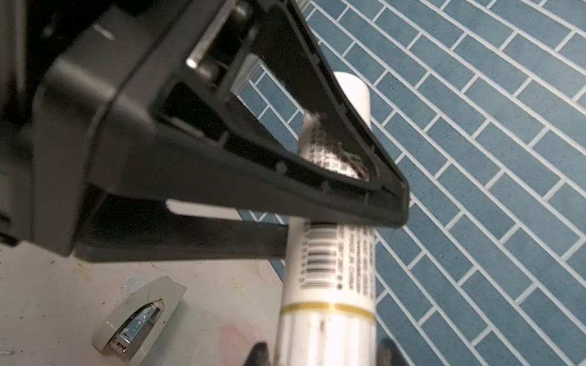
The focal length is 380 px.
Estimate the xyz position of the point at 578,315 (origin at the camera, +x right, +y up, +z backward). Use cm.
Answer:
(36.1, -15.5, -47.3)

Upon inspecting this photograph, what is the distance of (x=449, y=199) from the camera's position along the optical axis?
572mm

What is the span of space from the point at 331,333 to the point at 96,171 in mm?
60

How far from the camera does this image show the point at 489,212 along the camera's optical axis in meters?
0.540

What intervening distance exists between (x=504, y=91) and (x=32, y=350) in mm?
624

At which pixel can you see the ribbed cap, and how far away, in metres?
(324, 353), 0.090 metres

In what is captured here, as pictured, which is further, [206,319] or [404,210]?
[206,319]

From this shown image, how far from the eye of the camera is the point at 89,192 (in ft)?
0.252

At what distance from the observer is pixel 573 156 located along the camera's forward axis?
49.3 centimetres

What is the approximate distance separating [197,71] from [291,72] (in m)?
0.036

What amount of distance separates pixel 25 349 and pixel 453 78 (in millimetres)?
609

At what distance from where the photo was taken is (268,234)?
0.369 feet

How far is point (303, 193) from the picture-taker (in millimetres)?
84

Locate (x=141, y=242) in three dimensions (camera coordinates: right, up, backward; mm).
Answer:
(-35, -13, -94)

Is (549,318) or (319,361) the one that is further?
(549,318)

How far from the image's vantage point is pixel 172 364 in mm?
405

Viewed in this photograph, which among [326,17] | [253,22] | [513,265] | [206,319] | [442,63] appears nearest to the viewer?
[253,22]

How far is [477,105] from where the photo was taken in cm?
56.6

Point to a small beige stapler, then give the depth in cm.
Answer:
(141,324), 38.0 cm
